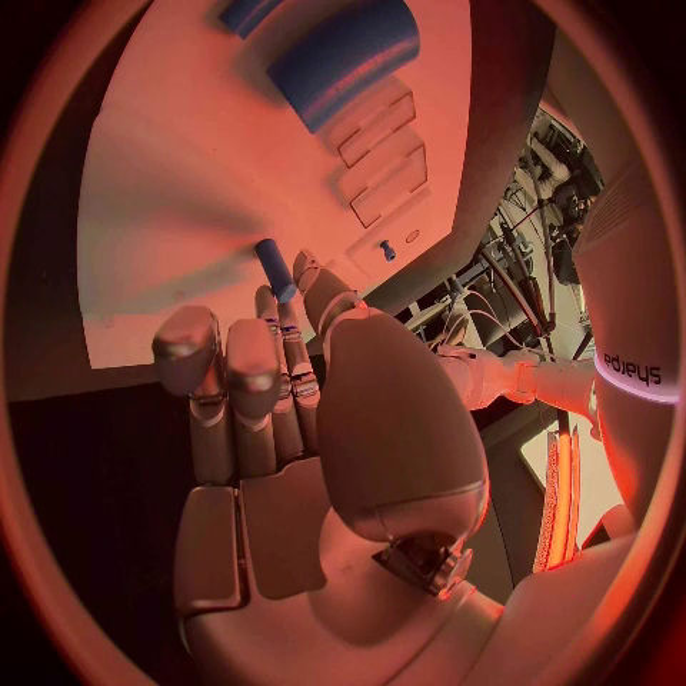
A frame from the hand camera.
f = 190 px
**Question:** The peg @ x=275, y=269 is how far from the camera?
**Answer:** 126 mm

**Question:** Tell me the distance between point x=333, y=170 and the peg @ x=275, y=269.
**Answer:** 72 mm

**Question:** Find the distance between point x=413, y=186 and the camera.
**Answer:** 135 mm

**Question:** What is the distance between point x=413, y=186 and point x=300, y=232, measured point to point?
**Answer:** 103 mm

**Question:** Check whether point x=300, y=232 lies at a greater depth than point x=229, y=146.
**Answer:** Yes

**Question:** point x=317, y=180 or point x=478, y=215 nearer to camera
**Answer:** Point x=317, y=180

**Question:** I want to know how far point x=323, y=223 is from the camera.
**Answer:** 160 mm

